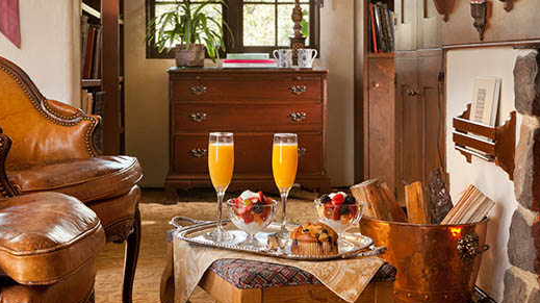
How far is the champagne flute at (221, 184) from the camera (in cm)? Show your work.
Opposite edges: (221, 132), (221, 242)
Physical span: about 28.1 cm
Apparent span = 242 - 132 = 110 px
Focal length: about 790 px
Distance from the camera = focal length * physical span / apparent span = 790 * 28.1 / 110 = 201.8 cm
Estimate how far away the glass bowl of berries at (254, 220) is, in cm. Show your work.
Opposite edges: (227, 200), (257, 242)
Physical span: about 12.4 cm
Apparent span = sqrt((257 - 227)^2 + (242 - 200)^2) = 52 px
Distance from the camera = focal length * physical span / apparent span = 790 * 12.4 / 52 = 188.4 cm
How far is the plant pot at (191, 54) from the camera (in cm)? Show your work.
Opposite edges: (174, 55), (205, 55)
Physical span: about 21.7 cm
Apparent span = 205 - 174 = 31 px
Distance from the camera = focal length * physical span / apparent span = 790 * 21.7 / 31 = 553.0 cm
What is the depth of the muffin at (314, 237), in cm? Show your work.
Opposite edges: (290, 238), (338, 238)
Physical span: about 10.8 cm
Apparent span = 338 - 290 = 48 px
Distance from the camera = focal length * physical span / apparent span = 790 * 10.8 / 48 = 177.8 cm
